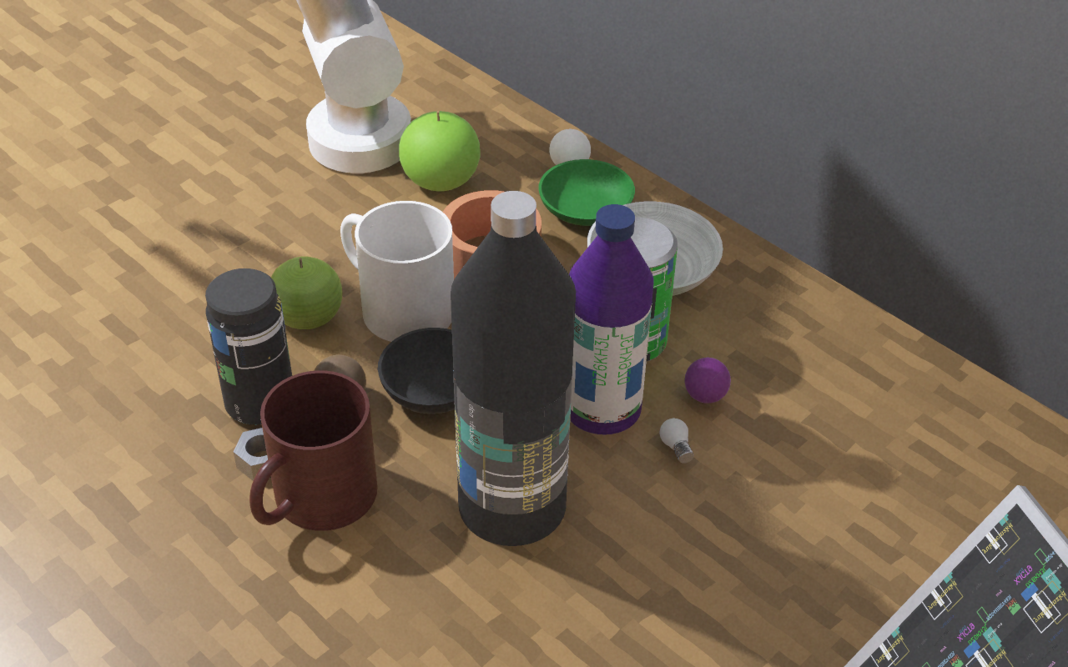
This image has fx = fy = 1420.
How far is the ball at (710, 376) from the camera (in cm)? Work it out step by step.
Actual span: about 3.9 cm
Edge pixels: (691, 396), (723, 364)
Span in pixels = sqrt((723 - 691)^2 + (396 - 364)^2) = 45 px
Distance from the camera = focal length * actual span / span in pixels = 1420 * 3.9 / 45 = 123.1 cm
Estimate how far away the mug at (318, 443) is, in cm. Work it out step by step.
Actual span: about 12.6 cm
Edge pixels: (309, 529), (327, 371)
Span in pixels = sqrt((327 - 309)^2 + (529 - 371)^2) = 159 px
Distance from the camera = focal length * actual span / span in pixels = 1420 * 12.6 / 159 = 112.5 cm
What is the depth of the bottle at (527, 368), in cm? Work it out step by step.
Actual span: about 8.5 cm
Edge pixels: (453, 368), (571, 368)
Span in pixels = 571 - 453 = 118 px
Distance from the camera = focal length * actual span / span in pixels = 1420 * 8.5 / 118 = 102.3 cm
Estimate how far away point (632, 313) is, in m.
1.120
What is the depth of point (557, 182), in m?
1.443
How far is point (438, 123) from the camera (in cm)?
140.5
